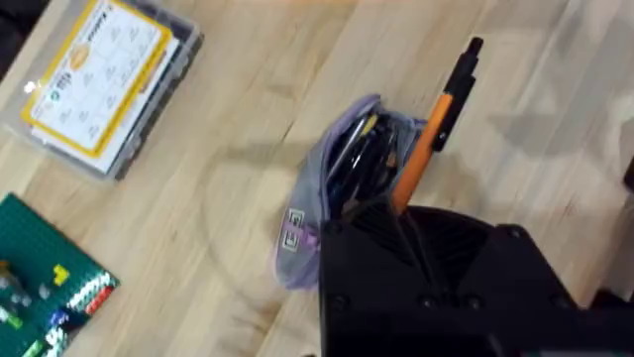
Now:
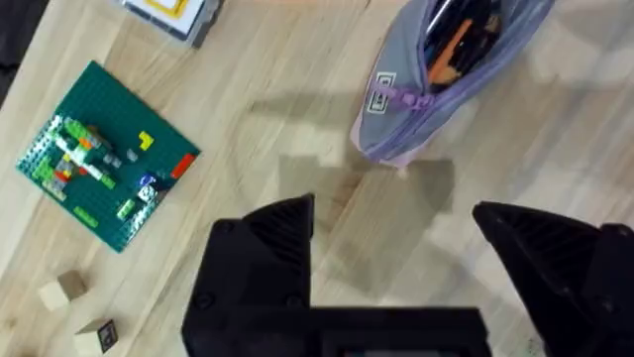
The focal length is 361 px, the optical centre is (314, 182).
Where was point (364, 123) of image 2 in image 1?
[279, 256]
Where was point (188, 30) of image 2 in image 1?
[108, 168]
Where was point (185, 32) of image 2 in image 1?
[105, 170]
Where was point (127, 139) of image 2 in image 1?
[40, 273]
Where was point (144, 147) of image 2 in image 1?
[58, 281]
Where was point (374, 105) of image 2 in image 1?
[288, 241]
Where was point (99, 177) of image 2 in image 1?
[5, 316]
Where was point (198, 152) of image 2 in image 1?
[117, 283]
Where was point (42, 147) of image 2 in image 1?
out of view
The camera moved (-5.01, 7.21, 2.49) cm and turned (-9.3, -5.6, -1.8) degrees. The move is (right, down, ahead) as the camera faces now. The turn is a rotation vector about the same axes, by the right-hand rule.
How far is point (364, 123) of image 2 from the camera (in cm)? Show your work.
Same point in image 1: (279, 256)
Lens distortion: small
With the camera's turn undone = (279, 256) rotated by (9.3, 5.6, 1.8) degrees = (313, 196)
Parallax in y = 196 - 123 = 73 px
Pixels from centre = 196 - 182 = 14 px
Depth = (focal length * move down - pixels from centre * move ahead) / parallax = (361 * 7.21 - 14 * 2.49) / 73 = (2602.81 - 34.86) / 73 = 2567.95 / 73 = 35.2 cm
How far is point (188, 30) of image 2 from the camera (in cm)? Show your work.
Same point in image 1: (108, 168)
Lens distortion: small
With the camera's turn undone = (108, 168) rotated by (9.3, 5.6, 1.8) degrees = (150, 105)
Parallax in y = 105 - 30 = 75 px
Pixels from centre = 105 - 182 = -77 px
Depth = (focal length * move down - pixels from centre * move ahead) / parallax = (361 * 7.21 - (-77) * 2.49) / 75 = (2602.81 - (-191.73)) / 75 = 2794.54 / 75 = 37.3 cm
